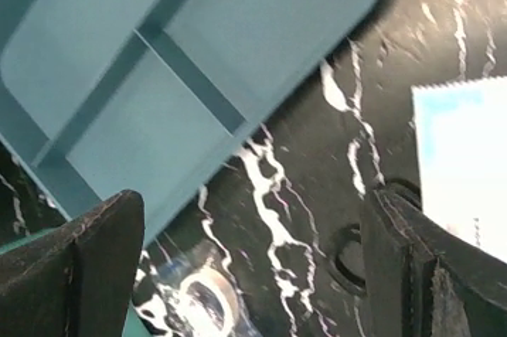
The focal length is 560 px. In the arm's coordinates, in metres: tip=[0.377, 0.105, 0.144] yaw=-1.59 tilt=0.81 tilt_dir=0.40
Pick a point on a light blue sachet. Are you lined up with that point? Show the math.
Light blue sachet: at (486, 170)
Going straight down, the gripper lands at: (364, 134)
Error right in the picture ≈ 0.056 m
Error up in the picture ≈ -0.012 m
Picture right, in the arm's axes = (cos(yaw), sin(yaw)) = (cos(-1.59), sin(-1.59)) = (-0.019, -1.000)
Picture up, in the arm's axes = (-sin(yaw), cos(yaw)) = (1.000, -0.019)
Move = error right × picture right + error up × picture up = 0.056 × (-0.019, -1.000) + (-0.012) × (1.000, -0.019) = (-0.013, -0.056) m
New position = tip + move = (0.377, 0.105) + (-0.013, -0.056) = (0.364, 0.049) m
Distance to move = √((-0.013)² + (-0.056)²) = 0.057 m
Lined up (within 0.02 m)? 0.057 ≥ 0.02, so no
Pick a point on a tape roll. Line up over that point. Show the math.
Tape roll: at (210, 310)
Going straight down, the gripper lands at: (364, 134)
Error right in the picture ≈ -0.079 m
Error up in the picture ≈ -0.099 m
Picture right, in the arm's axes = (cos(yaw), sin(yaw)) = (cos(-1.59), sin(-1.59)) = (-0.019, -1.000)
Picture up, in the arm's axes = (-sin(yaw), cos(yaw)) = (1.000, -0.019)
Move = error right × picture right + error up × picture up = -0.079 × (-0.019, -1.000) + (-0.099) × (1.000, -0.019) = (-0.097, 0.081) m
New position = tip + move = (0.377, 0.105) + (-0.097, 0.081) = (0.280, 0.186) m
Distance to move = √((-0.097)² + 0.081²) = 0.126 m
Lined up already (within 0.02 m)? 0.126 ≥ 0.02, so no
